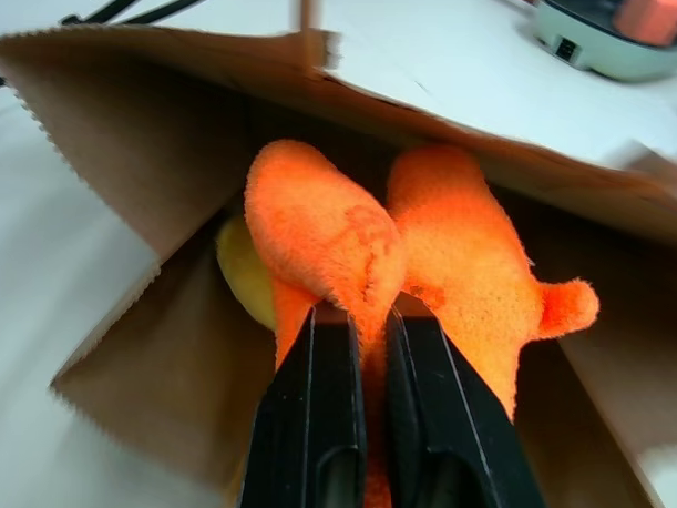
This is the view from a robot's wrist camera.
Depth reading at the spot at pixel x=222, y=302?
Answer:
16.6 cm
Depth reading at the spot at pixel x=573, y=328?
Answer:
11.1 cm
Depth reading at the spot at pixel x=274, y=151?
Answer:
12.0 cm
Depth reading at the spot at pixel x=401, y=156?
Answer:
13.7 cm
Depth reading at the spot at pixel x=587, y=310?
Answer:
11.0 cm
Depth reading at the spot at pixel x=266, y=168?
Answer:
11.5 cm
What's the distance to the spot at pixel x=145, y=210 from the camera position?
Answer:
13.6 cm
